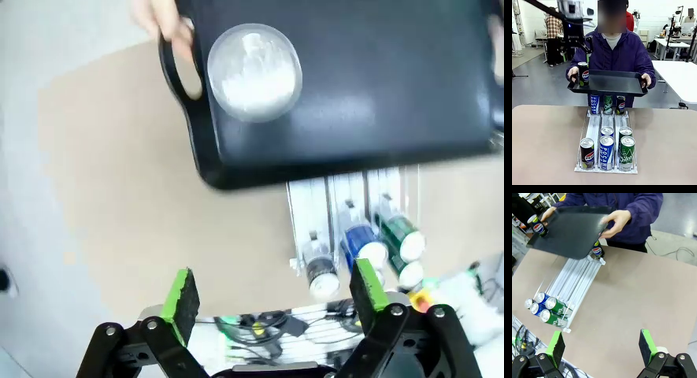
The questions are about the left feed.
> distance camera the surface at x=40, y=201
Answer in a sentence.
The range from the camera to the surface at x=40, y=201 is 150 cm.
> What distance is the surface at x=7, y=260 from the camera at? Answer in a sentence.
The camera sees the surface at x=7, y=260 at a depth of 171 cm.
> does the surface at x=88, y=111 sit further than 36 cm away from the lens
yes
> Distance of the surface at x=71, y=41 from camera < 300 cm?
yes
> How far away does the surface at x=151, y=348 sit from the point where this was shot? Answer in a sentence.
From the lens, the surface at x=151, y=348 is about 9 cm away.
